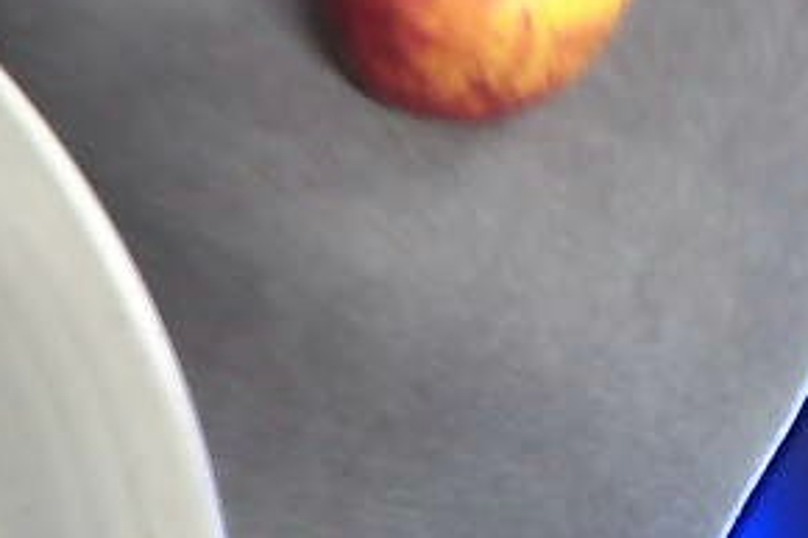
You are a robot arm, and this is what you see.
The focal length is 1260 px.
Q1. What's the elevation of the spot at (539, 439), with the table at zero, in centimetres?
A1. Its height is 0.0 cm.

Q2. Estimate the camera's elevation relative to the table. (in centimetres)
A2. It's 31.0 cm up.

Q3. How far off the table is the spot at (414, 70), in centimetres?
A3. It's 2.5 cm up.

